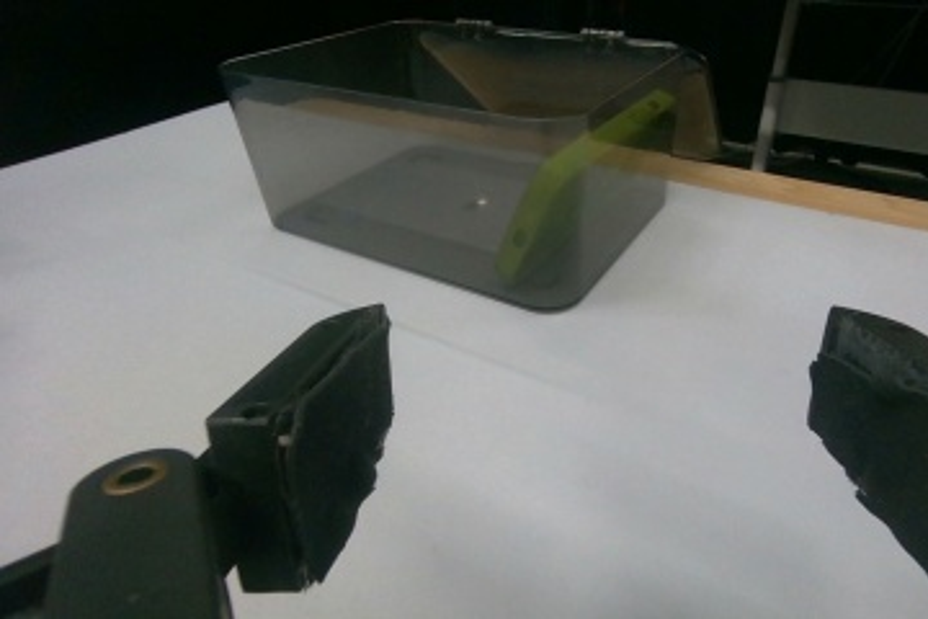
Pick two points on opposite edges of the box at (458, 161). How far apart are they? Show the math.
True span ~ 24.2 cm
Opposite edges: (245, 144), (656, 177)
Span in the image = sqrt((656 - 245)**2 + (177 - 144)**2) = 412 px
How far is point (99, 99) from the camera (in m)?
0.930
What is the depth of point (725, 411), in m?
0.228
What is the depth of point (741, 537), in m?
0.183
